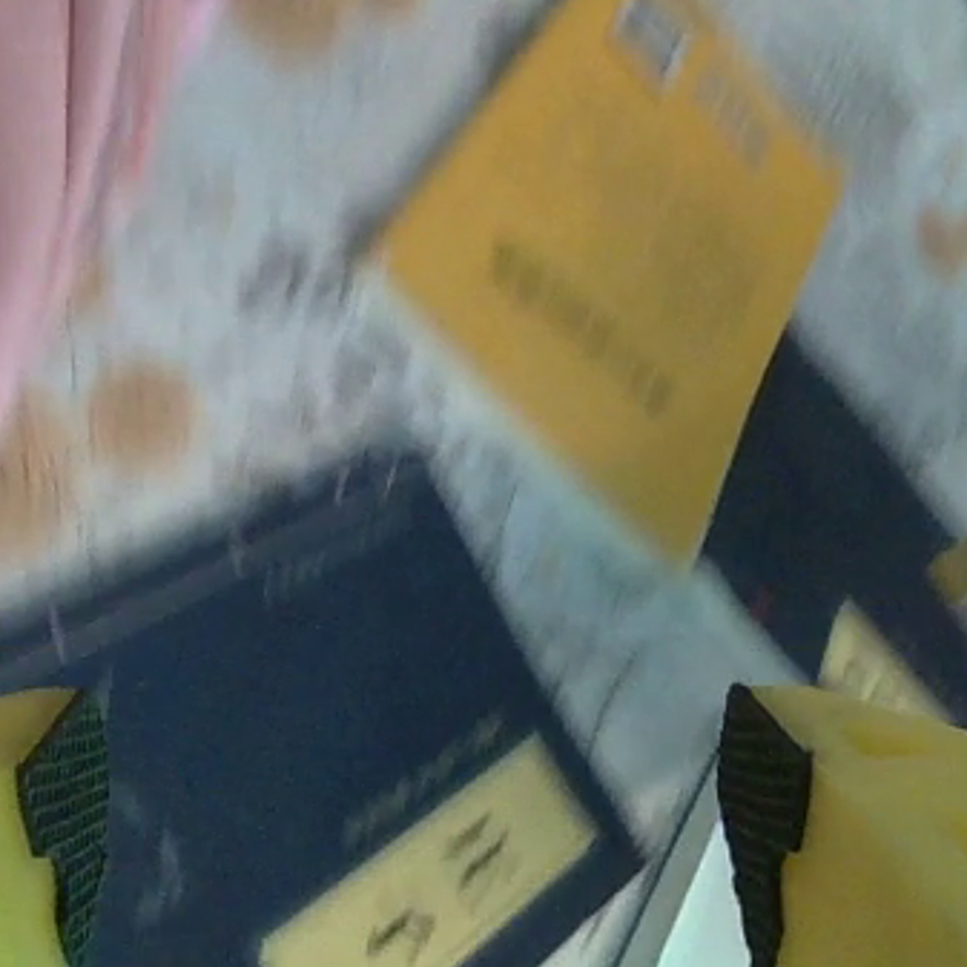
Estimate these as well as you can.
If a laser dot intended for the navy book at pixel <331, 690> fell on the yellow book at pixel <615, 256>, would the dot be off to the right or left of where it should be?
right
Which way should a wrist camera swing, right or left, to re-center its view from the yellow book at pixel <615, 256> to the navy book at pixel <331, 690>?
left
